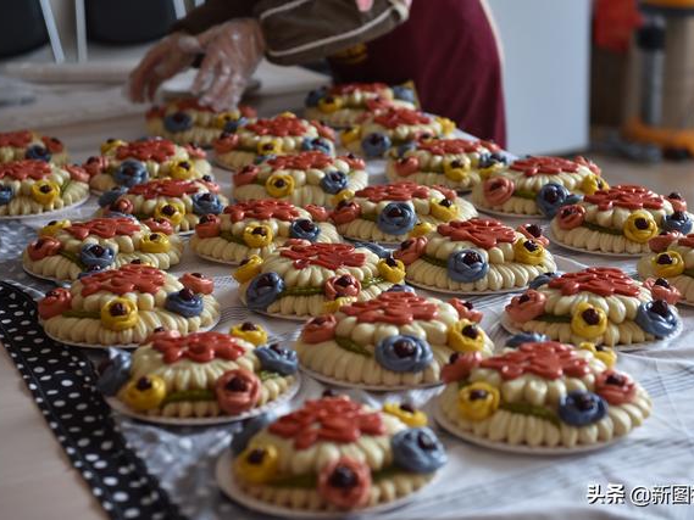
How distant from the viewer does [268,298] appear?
159 centimetres

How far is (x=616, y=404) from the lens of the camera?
1.23 meters

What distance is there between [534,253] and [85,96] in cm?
160

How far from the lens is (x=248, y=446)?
3.82 feet

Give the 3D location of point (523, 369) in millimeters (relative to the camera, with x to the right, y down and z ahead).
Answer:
(191, 119, 1244)

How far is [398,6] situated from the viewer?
247cm

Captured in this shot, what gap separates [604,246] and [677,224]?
0.11 m

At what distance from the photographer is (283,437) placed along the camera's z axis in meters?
1.14

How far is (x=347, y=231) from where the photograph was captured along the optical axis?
75.0 inches

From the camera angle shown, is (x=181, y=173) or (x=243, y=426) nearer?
(x=243, y=426)

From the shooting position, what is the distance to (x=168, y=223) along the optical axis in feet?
6.27

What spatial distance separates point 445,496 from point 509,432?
118 millimetres

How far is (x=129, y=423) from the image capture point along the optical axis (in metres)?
1.29

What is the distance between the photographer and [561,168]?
2.02 metres

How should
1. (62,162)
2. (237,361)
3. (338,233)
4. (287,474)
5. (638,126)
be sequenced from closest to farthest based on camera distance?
(287,474) → (237,361) → (338,233) → (62,162) → (638,126)

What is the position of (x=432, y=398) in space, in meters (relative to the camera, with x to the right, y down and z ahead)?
(0.10, 0.16, 1.33)

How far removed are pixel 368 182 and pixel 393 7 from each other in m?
0.44

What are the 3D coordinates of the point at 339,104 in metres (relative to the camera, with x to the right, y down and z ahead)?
(-0.02, -0.36, 2.64)

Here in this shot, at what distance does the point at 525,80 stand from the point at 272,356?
3.63m

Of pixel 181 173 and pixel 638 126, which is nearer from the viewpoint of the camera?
pixel 181 173

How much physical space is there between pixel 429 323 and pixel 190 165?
0.95 metres

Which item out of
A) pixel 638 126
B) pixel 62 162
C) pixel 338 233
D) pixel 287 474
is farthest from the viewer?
pixel 638 126

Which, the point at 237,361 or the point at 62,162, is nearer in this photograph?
the point at 237,361
